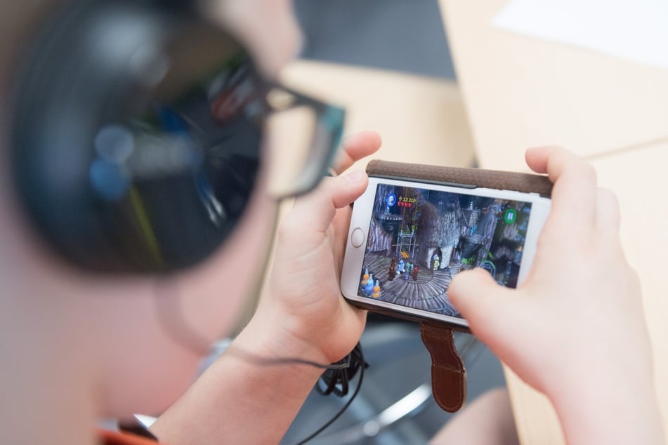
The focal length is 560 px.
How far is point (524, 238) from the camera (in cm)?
28.2
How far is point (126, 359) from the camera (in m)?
0.17
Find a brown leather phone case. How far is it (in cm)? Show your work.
Location: (433, 328)
Opposite edges: (439, 404), (460, 168)
Size in the image = sqrt((460 - 439)^2 + (404 - 168)^2) = 237 px
Real size ≈ 13.2 cm
Distance = focal length * real size / size in the image = 560 * 13.2 / 237 = 31.2 cm
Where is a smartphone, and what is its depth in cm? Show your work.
Location: (435, 244)
Opposite edges: (343, 267), (546, 217)
Size in the image = sqrt((546 - 343)^2 + (267 - 217)^2) = 209 px
Real size ≈ 11.5 cm
Distance = focal length * real size / size in the image = 560 * 11.5 / 209 = 30.8 cm
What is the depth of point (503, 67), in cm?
42.6
